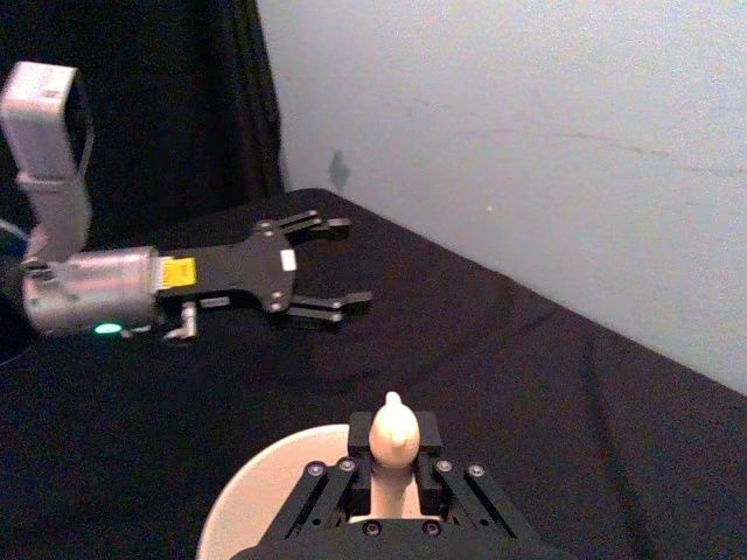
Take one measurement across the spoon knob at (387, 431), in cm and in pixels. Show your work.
True size ≈ 1.5 cm
Edge pixels: (369, 431), (419, 431)
Apparent size = 419 - 369 = 50 px
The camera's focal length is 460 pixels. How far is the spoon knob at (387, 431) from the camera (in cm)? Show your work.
Depth = focal length × true size / apparent size = 460 × 1.5 / 50 = 13.8 cm
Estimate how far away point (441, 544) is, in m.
0.09
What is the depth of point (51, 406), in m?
0.41
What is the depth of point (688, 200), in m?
0.36
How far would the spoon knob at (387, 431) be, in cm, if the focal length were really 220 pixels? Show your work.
Depth = focal length × true size / apparent size = 220 × 1.5 / 50 = 6.6 cm
